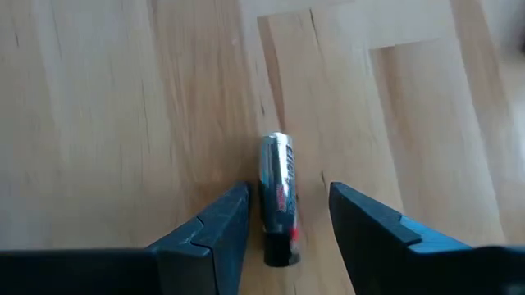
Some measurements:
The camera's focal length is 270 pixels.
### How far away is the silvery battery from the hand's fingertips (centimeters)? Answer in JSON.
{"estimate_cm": 0.9}

